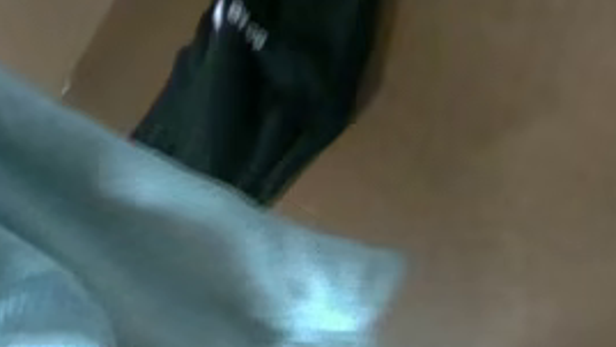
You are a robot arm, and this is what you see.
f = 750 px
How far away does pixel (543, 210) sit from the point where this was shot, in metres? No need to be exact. 0.39 m.
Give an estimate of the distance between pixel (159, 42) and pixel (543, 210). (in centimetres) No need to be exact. 51 cm.
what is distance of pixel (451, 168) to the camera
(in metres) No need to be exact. 0.44 m.
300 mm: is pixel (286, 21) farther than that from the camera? Yes.
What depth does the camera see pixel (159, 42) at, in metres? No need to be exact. 0.79 m.
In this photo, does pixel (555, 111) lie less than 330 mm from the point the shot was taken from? No.
